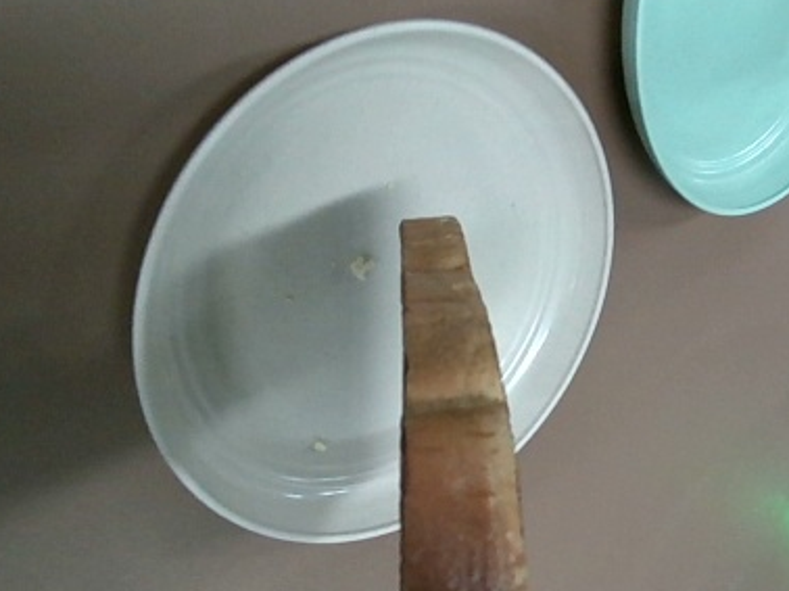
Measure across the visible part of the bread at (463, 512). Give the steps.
Physical size: about 1.7 cm
Edges: (401, 512), (518, 512)
Apparent size = 518 - 401 = 117 px
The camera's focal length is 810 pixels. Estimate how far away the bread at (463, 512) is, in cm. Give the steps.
Depth = focal length * physical size / apparent size = 810 * 1.7 / 117 = 11.8 cm
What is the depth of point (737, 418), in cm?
55.8
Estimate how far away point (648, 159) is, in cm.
39.6
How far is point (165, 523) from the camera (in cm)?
29.6
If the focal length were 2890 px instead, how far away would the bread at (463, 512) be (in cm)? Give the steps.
Depth = focal length * physical size / apparent size = 2890 * 1.7 / 117 = 42.0 cm
